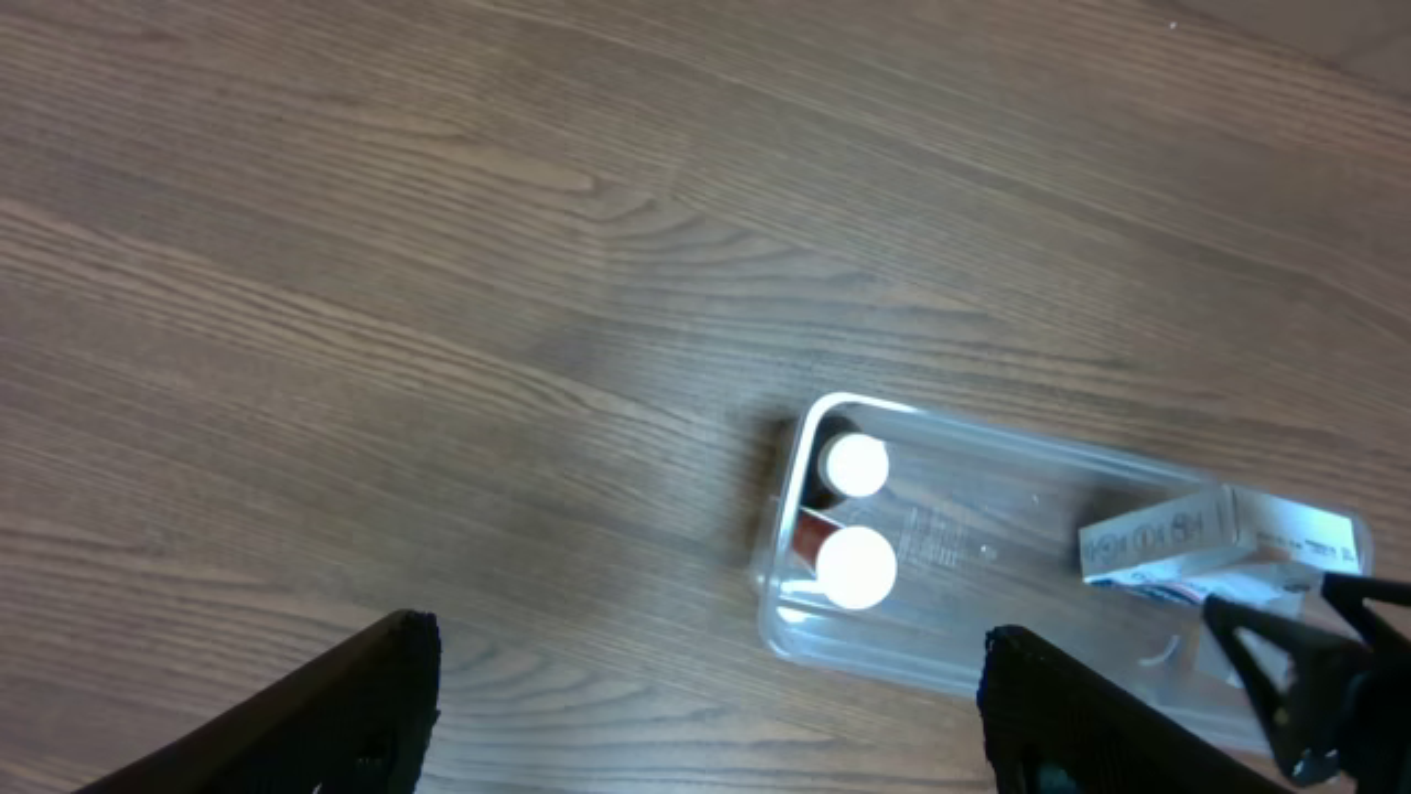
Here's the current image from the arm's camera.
> Quick check: the white round cap at x=854, y=565 wider than 3 inches? Answer yes or no.
No.
> Can you tell how far the white round cap at x=854, y=565 is from the camera, in inches? Leave out the unit.
11.8
